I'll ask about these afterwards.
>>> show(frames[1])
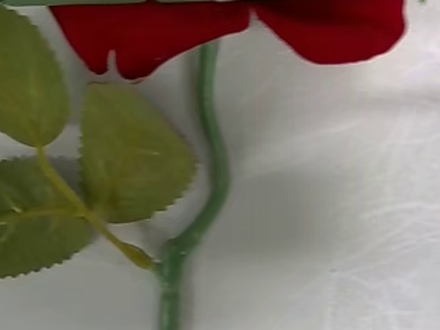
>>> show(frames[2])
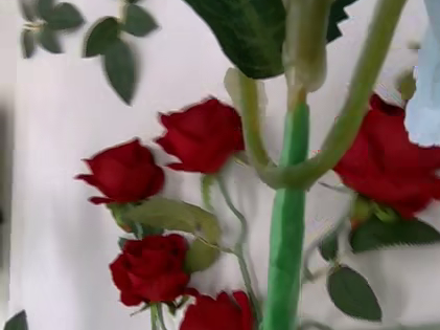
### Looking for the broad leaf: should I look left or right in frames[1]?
left

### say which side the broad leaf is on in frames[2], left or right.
right

